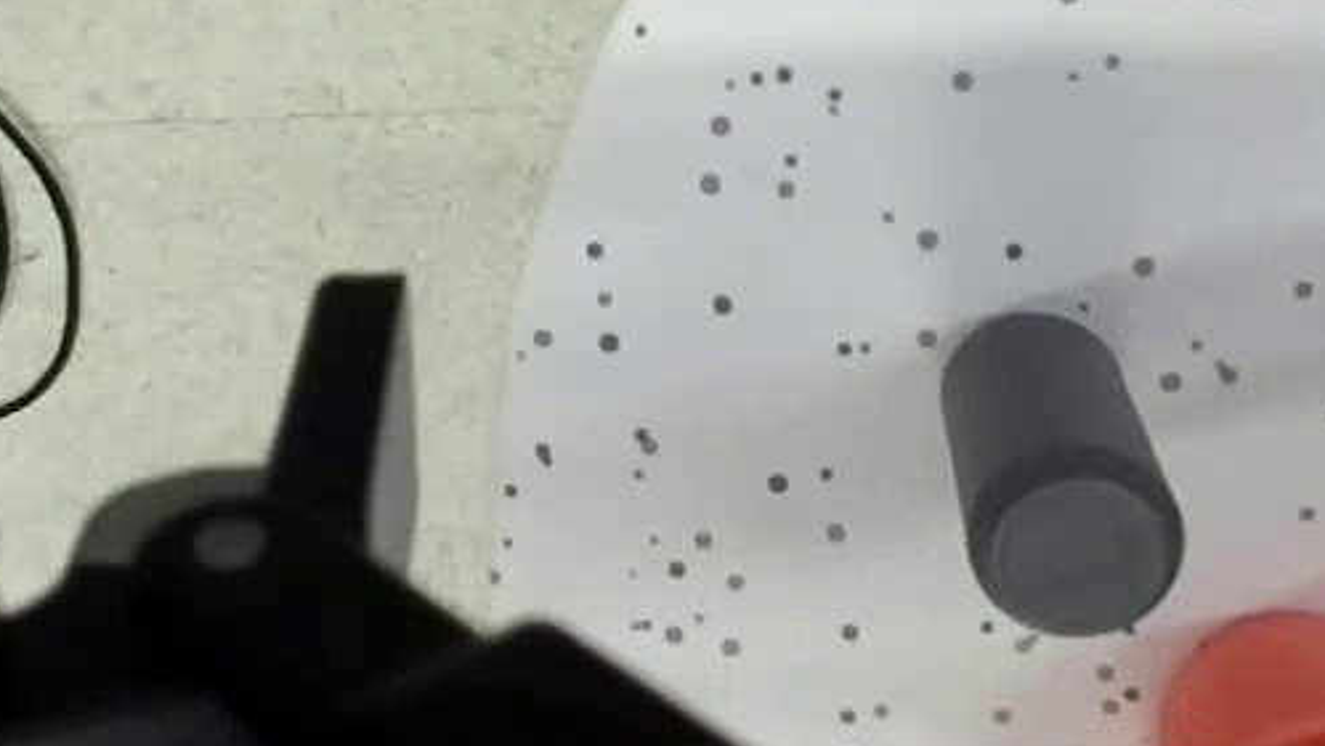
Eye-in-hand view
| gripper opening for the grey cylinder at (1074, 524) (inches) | 1.0 |
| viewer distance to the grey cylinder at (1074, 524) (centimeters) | 25.2 |
